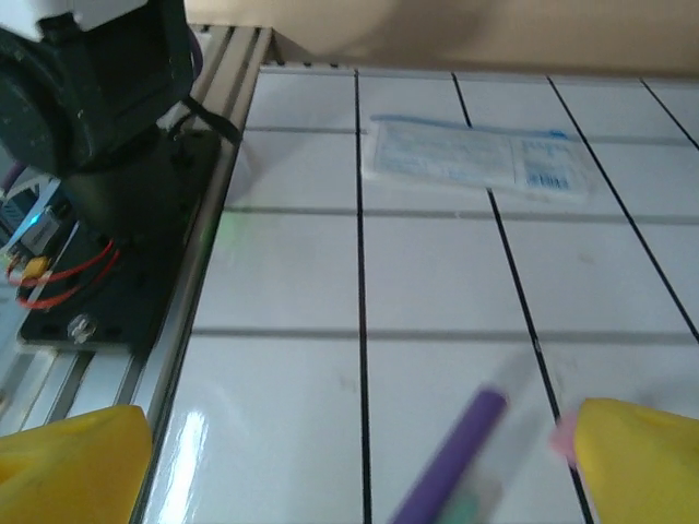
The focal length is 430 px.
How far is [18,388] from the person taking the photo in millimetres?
220

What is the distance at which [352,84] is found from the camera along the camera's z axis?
0.42 meters

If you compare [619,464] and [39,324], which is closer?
[619,464]

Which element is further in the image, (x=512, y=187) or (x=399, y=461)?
(x=512, y=187)

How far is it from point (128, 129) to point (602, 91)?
44.2 cm

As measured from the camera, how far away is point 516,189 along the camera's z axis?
0.33 m

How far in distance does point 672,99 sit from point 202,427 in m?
0.51

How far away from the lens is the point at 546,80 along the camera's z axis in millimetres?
443

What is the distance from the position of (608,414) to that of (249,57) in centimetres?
47.3

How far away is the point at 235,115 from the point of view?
0.38 meters

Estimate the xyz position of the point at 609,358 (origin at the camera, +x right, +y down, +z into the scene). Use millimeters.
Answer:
(149, 52, 244)

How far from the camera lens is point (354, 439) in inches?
8.32

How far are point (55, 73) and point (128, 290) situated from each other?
0.12 meters

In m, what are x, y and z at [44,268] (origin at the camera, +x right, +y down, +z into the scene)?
(-0.185, 0.001, 0.259)

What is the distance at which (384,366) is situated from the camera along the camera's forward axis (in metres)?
0.24

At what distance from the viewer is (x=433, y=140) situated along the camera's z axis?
14.32 inches

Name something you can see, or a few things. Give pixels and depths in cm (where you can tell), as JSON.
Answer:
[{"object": "table", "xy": [437, 284], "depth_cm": 27.2}, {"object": "purple pen", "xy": [453, 453], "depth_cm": 19.9}, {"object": "flat clear packet", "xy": [475, 155]}]

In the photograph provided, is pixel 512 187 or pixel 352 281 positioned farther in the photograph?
pixel 512 187
